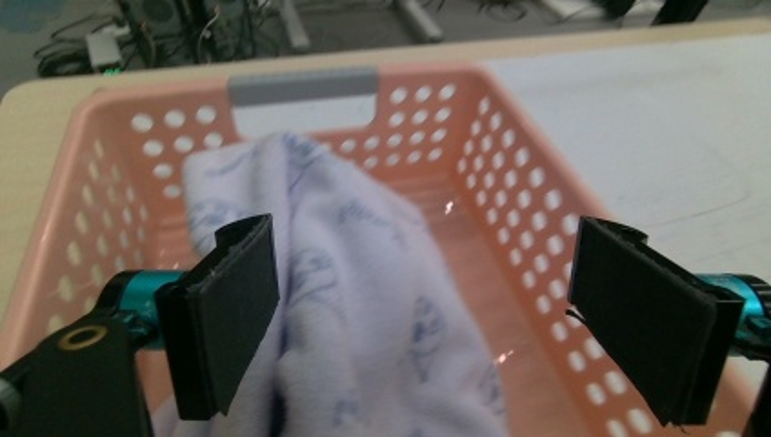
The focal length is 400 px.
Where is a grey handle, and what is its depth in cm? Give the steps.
Position in the image: (302, 86)
Edges: (228, 92), (376, 81)
Span in the image = sqrt((376 - 228)^2 + (92 - 81)^2) = 148 px
True span: about 7.9 cm
Distance = focal length * true span / span in the image = 400 * 7.9 / 148 = 21.4 cm
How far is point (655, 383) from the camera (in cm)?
7.1
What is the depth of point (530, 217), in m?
0.204
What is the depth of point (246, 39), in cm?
147.7
